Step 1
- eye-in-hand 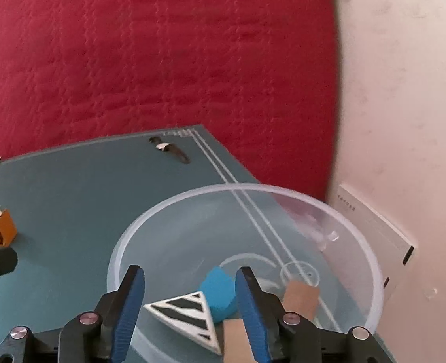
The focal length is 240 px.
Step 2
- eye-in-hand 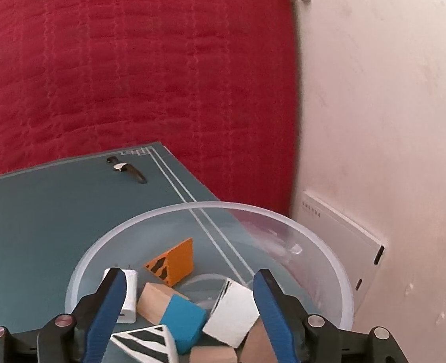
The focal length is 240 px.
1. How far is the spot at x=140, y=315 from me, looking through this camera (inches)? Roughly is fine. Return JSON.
{"result_in": 6}
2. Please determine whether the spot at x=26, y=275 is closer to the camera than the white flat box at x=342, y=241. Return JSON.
{"result": true}
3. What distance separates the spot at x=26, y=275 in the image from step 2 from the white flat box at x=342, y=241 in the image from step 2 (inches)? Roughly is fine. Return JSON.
{"result_in": 32}
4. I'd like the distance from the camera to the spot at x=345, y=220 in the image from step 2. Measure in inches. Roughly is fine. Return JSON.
{"result_in": 28}
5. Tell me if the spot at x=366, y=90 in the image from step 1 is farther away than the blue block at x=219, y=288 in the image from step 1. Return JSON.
{"result": true}
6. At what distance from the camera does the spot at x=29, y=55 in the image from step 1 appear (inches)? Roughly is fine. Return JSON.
{"result_in": 18}
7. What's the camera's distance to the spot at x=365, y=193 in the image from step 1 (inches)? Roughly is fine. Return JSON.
{"result_in": 29}
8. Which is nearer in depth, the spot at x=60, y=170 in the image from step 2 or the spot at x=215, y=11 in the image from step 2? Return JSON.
{"result": "spot at x=60, y=170 in the image from step 2"}
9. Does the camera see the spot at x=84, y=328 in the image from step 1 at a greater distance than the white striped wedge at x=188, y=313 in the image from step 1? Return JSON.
{"result": false}
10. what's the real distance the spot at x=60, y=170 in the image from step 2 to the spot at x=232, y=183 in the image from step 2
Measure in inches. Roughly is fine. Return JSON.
{"result_in": 21}
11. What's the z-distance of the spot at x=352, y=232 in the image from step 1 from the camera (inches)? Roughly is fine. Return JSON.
{"result_in": 8}
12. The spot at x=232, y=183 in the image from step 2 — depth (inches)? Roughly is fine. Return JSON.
{"result_in": 32}
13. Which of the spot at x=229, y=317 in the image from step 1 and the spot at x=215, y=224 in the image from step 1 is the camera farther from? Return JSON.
{"result": "spot at x=215, y=224 in the image from step 1"}
